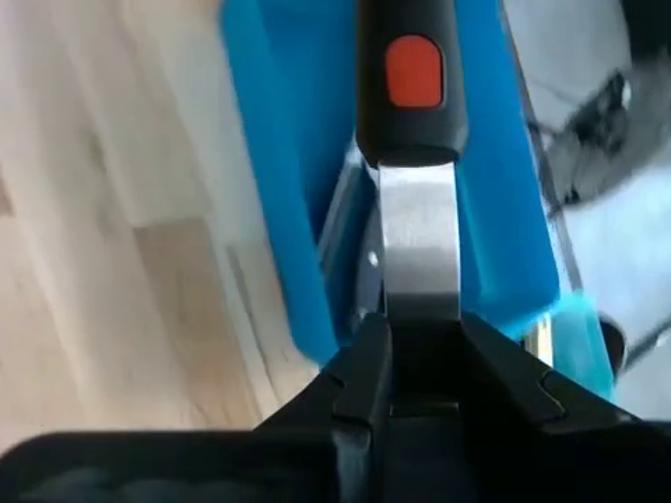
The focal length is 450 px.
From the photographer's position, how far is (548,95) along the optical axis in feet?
6.108

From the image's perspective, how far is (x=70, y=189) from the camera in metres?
0.239

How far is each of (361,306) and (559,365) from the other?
0.614 ft

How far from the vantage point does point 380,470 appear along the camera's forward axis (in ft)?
0.245

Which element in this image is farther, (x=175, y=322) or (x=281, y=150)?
(x=175, y=322)

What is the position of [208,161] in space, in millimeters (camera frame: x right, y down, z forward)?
(-73, -53, 274)

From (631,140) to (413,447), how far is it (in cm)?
161.0

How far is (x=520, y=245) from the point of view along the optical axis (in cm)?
33.5

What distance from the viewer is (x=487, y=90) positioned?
12.93 inches

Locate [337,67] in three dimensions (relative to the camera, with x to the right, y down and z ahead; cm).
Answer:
(0.2, -13.1, 32.4)

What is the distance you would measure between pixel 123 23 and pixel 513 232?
288 millimetres

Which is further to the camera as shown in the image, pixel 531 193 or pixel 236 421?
pixel 531 193

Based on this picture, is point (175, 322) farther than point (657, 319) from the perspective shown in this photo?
No

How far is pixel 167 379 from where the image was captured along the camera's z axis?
0.250 meters

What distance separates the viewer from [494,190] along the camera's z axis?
345 mm

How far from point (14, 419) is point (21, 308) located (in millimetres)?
50

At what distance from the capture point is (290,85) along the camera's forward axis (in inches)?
11.95
